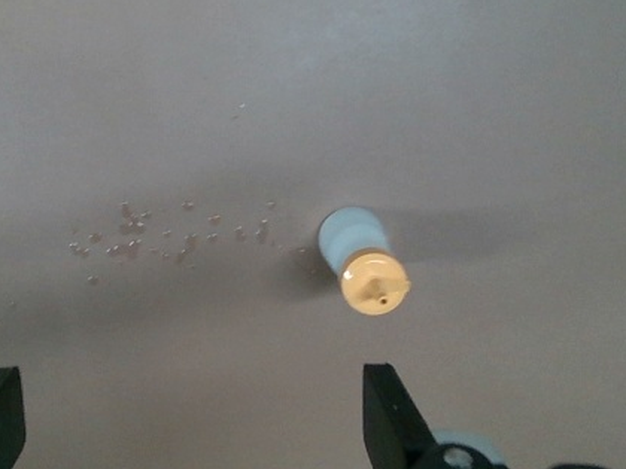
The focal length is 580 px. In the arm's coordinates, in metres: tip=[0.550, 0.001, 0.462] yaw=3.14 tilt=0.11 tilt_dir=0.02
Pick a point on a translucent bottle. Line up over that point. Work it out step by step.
Translucent bottle: pixel (353, 238)
Going straight down, the gripper lands at: (267, 166)
Offset right in the picture ≈ 0.084 m
Offset up in the picture ≈ -0.057 m
Picture right, in the arm's axes = (cos(yaw), sin(yaw)) = (cos(3.14), sin(3.14)) = (-1.000, 0.002)
Picture up, in the arm's axes = (-sin(yaw), cos(yaw)) = (-0.002, -1.000)
Move = offset right × picture right + offset up × picture up = 0.084 × (-1.000, 0.002) + (-0.057) × (-0.002, -1.000) = (-0.084, 0.057) m
Goal = tip + move = (0.550, 0.001) + (-0.084, 0.057) = (0.466, 0.058) m
Length of the move = √((-0.084)² + 0.057²) = 0.102 m
Lined up already (within 0.02 m)? 0.102 ≥ 0.02, so no
